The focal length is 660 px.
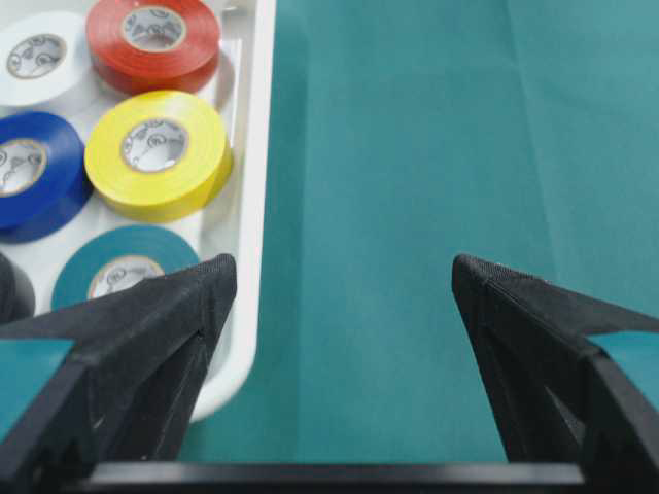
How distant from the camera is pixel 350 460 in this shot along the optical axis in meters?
0.279

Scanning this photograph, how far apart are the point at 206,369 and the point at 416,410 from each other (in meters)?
0.155

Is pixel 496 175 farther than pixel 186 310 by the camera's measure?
Yes

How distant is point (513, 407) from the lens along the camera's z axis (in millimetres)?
129

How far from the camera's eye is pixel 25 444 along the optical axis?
3.47 inches

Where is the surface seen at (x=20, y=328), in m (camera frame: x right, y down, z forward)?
(-0.048, 0.014, 0.106)

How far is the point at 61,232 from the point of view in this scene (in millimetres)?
347

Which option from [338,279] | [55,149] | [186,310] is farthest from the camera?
[55,149]

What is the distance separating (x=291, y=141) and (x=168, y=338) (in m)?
0.249

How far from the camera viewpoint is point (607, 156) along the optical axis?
339 millimetres

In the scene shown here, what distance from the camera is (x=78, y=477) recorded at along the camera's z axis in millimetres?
90

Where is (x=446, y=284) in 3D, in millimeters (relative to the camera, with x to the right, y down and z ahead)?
(60, 20, 314)

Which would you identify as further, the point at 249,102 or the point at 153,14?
the point at 153,14

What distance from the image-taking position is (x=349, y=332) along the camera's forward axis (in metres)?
0.307

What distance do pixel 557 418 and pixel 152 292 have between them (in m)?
0.081

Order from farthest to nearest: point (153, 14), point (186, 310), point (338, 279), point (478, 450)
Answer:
1. point (153, 14)
2. point (338, 279)
3. point (478, 450)
4. point (186, 310)

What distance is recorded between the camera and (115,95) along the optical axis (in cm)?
38.1

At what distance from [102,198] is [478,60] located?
0.741 feet

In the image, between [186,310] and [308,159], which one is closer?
[186,310]

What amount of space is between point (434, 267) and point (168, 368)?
202mm

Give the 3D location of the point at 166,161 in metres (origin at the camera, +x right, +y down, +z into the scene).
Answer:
(-0.085, -0.045, 0.360)

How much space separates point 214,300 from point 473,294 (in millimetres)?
61

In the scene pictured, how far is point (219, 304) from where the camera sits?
165 mm
